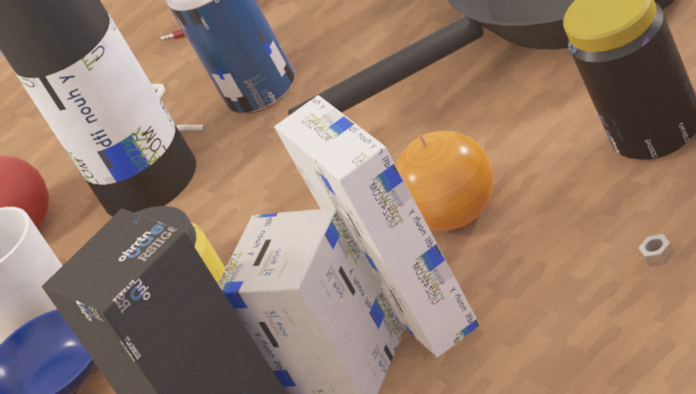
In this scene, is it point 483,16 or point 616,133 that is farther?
point 483,16

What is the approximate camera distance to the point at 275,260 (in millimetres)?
1320

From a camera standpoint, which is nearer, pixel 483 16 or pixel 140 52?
pixel 483 16

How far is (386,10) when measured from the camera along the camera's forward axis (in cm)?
173.2

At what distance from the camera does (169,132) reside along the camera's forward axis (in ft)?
5.376

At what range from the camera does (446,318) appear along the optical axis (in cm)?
135.8

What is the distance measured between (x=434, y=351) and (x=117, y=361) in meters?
0.222

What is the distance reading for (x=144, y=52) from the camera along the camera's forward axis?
185.1 centimetres

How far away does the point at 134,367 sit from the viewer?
126.7cm

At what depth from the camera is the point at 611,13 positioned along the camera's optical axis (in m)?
1.376

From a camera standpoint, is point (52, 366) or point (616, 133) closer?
point (616, 133)

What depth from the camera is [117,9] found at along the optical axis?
1.936m

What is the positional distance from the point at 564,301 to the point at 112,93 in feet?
1.415

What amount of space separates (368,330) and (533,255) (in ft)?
0.442

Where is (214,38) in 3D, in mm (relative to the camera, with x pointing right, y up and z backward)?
(-110, 130, -1644)

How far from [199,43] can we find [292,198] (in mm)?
167

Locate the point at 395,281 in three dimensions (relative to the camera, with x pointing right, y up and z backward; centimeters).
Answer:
(3.1, -5.6, -132.6)
